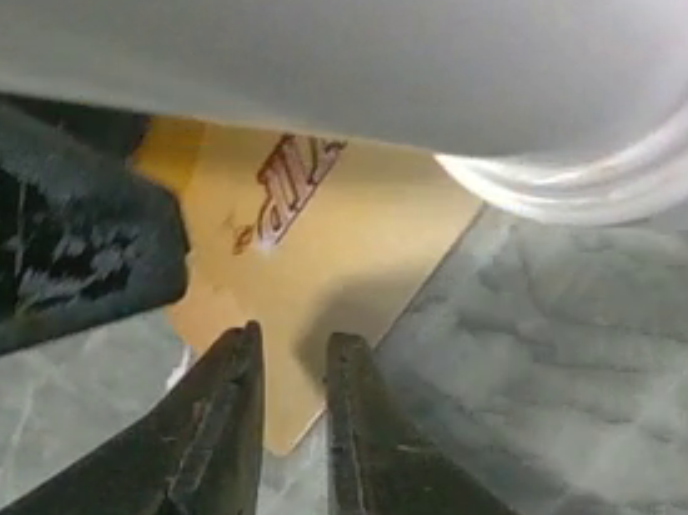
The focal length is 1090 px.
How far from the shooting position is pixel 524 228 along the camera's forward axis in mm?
139

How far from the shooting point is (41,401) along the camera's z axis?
19.4cm

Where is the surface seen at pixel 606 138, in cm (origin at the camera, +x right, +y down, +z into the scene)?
(1.9, -0.9, 7.7)

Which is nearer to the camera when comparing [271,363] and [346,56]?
[346,56]

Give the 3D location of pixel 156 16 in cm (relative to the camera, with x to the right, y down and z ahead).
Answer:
(-0.8, -1.1, 4.8)

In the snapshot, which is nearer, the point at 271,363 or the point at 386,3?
the point at 386,3

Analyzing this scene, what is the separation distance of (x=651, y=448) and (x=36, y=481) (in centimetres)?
11.5

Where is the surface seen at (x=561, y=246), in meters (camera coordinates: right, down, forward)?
(0.027, -0.002, 0.136)

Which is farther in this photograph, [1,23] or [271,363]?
[271,363]

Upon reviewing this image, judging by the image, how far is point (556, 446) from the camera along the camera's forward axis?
0.451 feet

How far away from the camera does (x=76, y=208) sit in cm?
11.2

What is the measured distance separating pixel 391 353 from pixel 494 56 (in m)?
0.092

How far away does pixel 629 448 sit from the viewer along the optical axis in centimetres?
13.2

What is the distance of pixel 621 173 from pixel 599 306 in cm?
5.4

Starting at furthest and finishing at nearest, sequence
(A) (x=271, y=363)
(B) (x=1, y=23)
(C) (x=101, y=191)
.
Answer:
(A) (x=271, y=363) → (C) (x=101, y=191) → (B) (x=1, y=23)

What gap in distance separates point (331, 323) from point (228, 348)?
0.025m

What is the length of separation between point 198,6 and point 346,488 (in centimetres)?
5.6

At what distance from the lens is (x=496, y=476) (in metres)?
0.142

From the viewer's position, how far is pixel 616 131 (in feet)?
0.253

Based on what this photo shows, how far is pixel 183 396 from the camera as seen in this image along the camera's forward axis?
0.117m

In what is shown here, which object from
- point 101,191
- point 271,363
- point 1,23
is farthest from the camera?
point 271,363

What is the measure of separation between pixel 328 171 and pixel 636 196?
77 mm

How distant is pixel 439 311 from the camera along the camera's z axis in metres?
0.146
